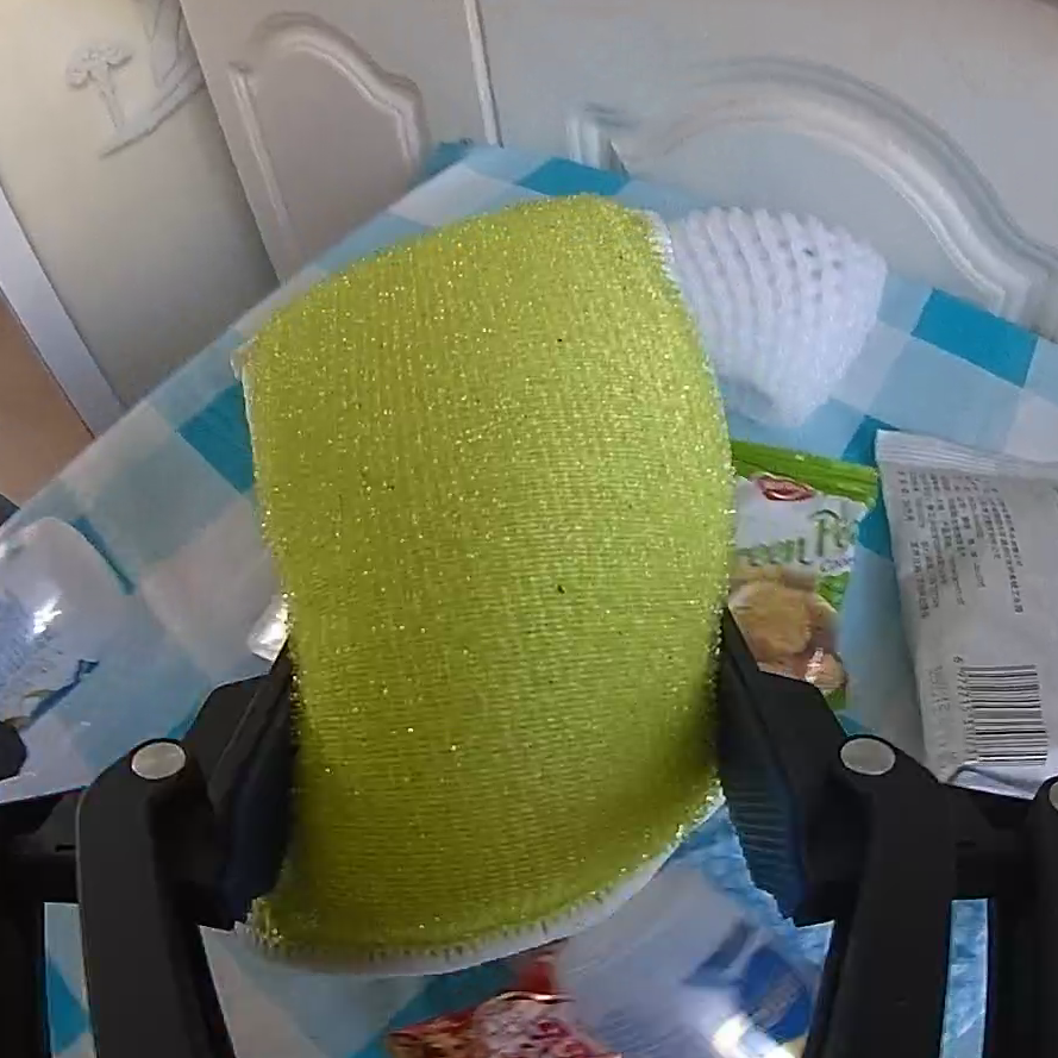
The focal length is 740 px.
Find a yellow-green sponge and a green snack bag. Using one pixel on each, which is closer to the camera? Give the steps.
Yellow-green sponge: at (496, 546), depth ≈ 8.9 cm
Green snack bag: at (793, 582), depth ≈ 19.3 cm
Compare the depths: 8.9 < 19.3
Closer: yellow-green sponge
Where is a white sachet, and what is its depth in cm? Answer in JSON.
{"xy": [1018, 618], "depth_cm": 17.3}
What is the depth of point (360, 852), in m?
0.079
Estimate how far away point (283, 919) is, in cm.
7.7
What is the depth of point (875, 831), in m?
0.061
